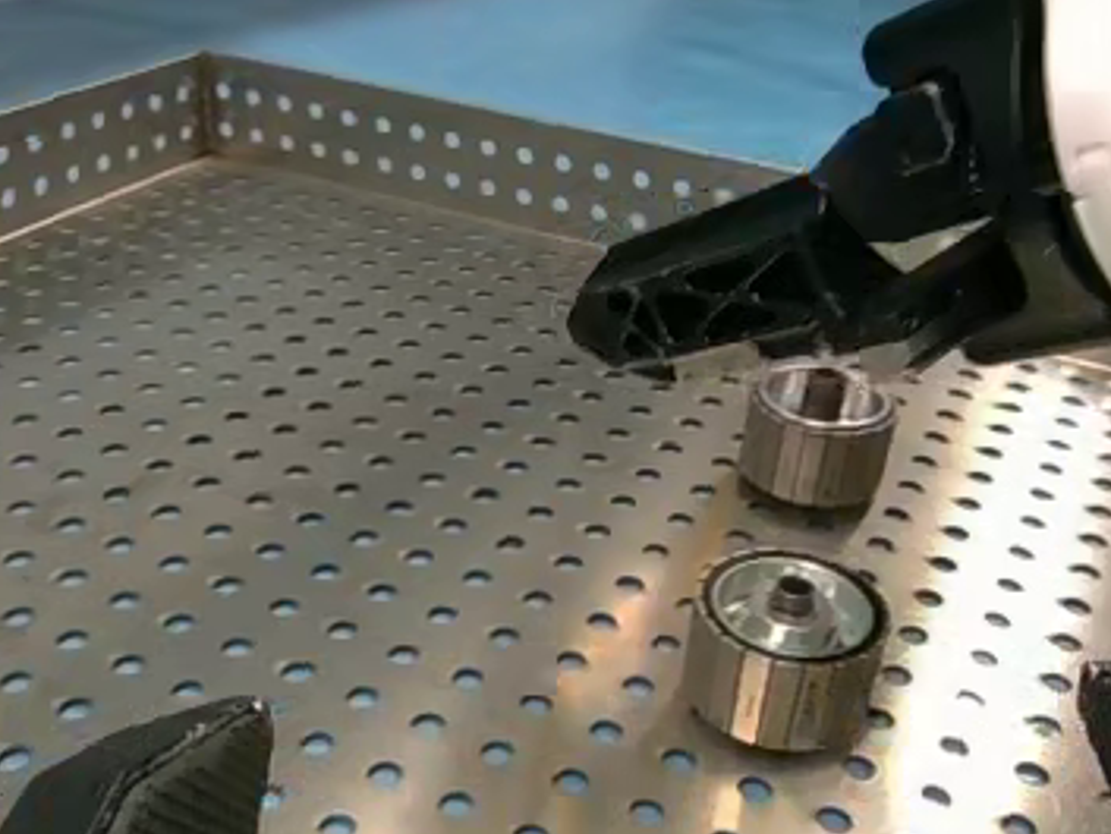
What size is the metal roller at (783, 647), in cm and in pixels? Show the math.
True size: about 4.3 cm
Edges: (758, 747), (806, 558)
Size in the image = sqrt((806 - 758)^2 + (747 - 558)^2) = 195 px
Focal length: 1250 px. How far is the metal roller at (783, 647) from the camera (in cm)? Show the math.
Distance from the camera = focal length * true size / size in the image = 1250 * 4.3 / 195 = 27.6 cm
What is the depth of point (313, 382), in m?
0.384
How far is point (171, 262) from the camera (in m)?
0.448
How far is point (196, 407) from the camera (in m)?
0.370
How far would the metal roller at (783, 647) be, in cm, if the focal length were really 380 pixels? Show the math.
Distance from the camera = focal length * true size / size in the image = 380 * 4.3 / 195 = 8.4 cm
